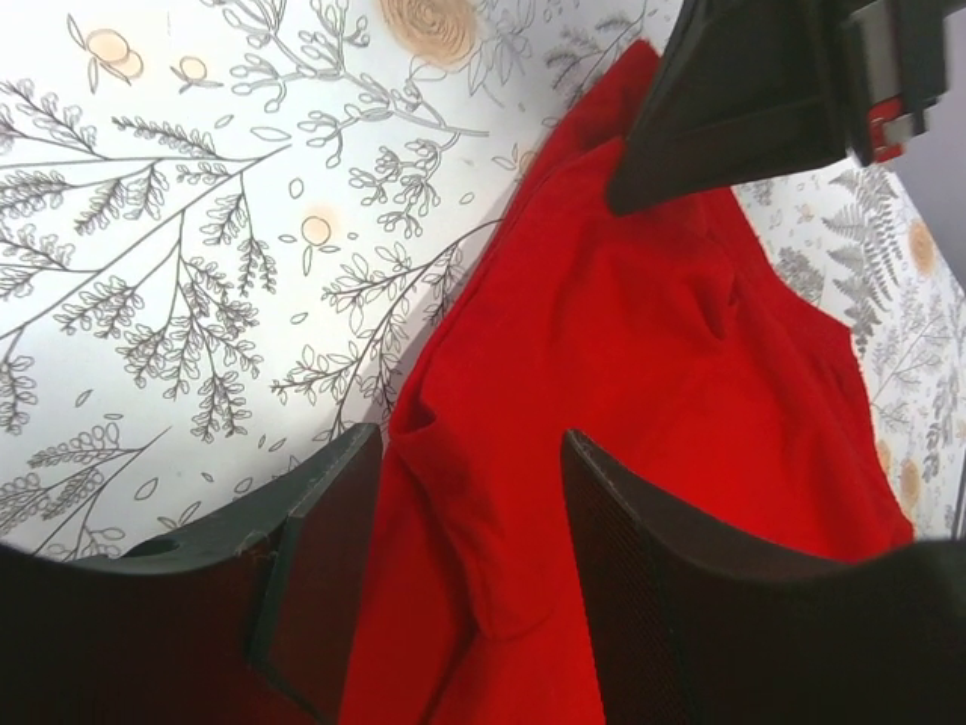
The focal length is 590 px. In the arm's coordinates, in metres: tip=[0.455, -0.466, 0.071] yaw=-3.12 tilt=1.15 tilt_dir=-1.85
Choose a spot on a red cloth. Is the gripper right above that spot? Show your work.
Red cloth: at (645, 331)
Where the gripper would land: (417, 443)
Error right in the picture: about 0.105 m
Error up in the picture: about 0.049 m
Picture right, in the arm's axes = (cos(yaw), sin(yaw)) = (cos(-3.12), sin(-3.12)) = (-1.000, -0.022)
Picture up, in the arm's axes = (-sin(yaw), cos(yaw)) = (0.022, -1.000)
Move = error right * picture right + error up * picture up = 0.105 * (-1.000, -0.022) + 0.049 * (0.022, -1.000) = (-0.104, -0.051) m
Target = tip + move = (0.455, -0.466) + (-0.104, -0.051) = (0.351, -0.517) m
Distance to move = sqrt((-0.104)^2 + (-0.051)^2) = 0.116 m
Lined up (within 0.02 m)? 0.116 >= 0.02, so no
